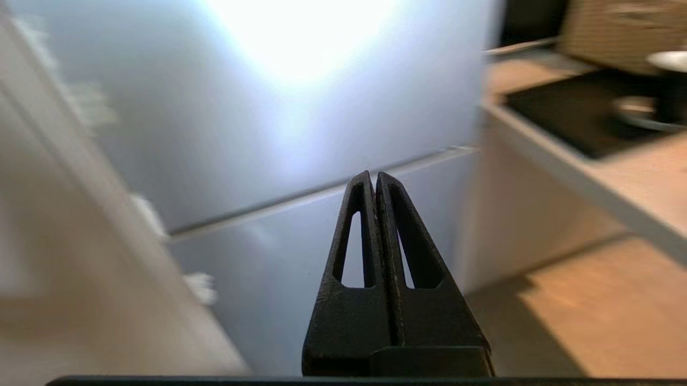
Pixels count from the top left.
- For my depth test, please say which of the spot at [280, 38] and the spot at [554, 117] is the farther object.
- The spot at [554, 117] is the more distant one.
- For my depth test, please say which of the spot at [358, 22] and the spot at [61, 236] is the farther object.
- The spot at [61, 236] is the more distant one.
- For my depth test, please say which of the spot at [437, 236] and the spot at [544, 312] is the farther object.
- The spot at [544, 312] is the more distant one.
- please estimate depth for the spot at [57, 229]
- Approximately 612 millimeters.
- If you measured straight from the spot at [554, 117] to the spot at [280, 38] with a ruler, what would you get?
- Roughly 494 millimeters.
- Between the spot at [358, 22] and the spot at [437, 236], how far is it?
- Estimated: 527 millimeters.
